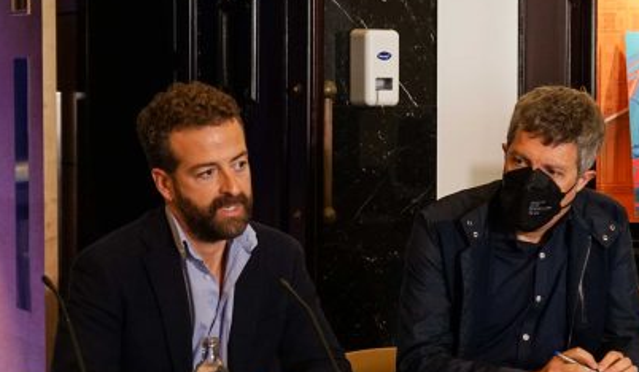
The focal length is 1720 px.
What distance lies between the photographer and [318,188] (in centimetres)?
527

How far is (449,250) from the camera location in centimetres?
398

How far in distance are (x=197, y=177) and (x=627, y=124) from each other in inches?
106

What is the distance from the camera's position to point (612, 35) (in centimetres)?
584

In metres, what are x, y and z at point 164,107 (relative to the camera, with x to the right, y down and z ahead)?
(-0.32, -0.16, 3.58)

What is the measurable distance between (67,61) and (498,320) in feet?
9.81

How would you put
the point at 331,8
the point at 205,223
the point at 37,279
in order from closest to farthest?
the point at 205,223 < the point at 331,8 < the point at 37,279

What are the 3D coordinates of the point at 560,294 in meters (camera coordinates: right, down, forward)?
(0.58, 0.26, 4.09)

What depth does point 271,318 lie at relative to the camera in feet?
12.2

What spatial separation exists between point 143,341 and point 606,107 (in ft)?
8.81

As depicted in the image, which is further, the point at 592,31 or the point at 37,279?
the point at 37,279

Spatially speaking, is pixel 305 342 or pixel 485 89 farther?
pixel 485 89

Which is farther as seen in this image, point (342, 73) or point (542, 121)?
point (342, 73)

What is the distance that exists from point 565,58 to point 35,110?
209 centimetres

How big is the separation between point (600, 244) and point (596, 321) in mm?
190

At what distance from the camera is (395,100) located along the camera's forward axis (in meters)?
5.39

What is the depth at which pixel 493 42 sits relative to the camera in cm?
573

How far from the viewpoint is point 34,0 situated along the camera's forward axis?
6.45 m

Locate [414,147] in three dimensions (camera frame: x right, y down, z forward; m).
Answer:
(0.30, -0.12, 5.49)

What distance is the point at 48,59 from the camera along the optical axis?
20.8 feet

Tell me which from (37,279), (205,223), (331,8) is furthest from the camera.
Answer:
(37,279)

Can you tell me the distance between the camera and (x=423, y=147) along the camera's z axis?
18.1ft

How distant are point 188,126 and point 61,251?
315 centimetres
